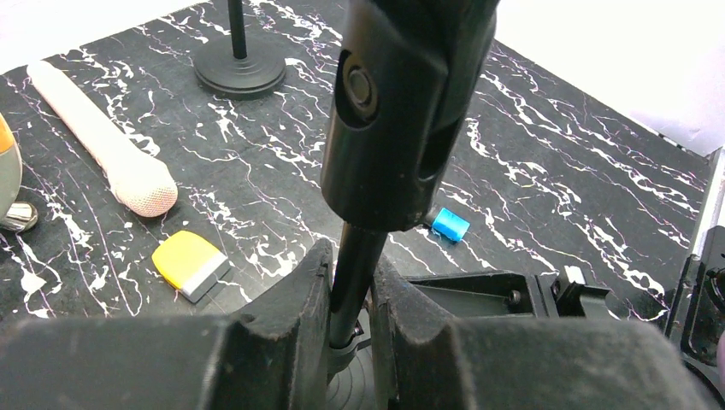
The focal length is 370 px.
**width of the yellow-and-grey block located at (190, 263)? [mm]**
Around 54 millimetres

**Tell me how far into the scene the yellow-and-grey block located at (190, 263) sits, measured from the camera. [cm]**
Around 30.0 centimetres

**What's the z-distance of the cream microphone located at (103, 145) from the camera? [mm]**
Around 332 millimetres

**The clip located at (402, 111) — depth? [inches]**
Around 2.7 inches

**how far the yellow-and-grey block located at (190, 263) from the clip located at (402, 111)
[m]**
Around 0.279 metres

